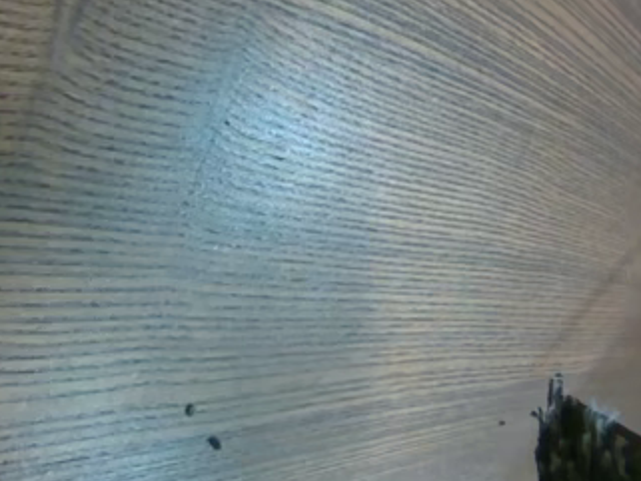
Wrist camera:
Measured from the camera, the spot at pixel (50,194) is 0.110 m away.
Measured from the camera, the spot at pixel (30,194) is 0.108 m away.
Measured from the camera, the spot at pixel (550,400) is 0.352 m away.
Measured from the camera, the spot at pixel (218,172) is 0.136 m away.
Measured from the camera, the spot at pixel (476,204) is 0.219 m away.
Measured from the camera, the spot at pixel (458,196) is 0.210 m away.
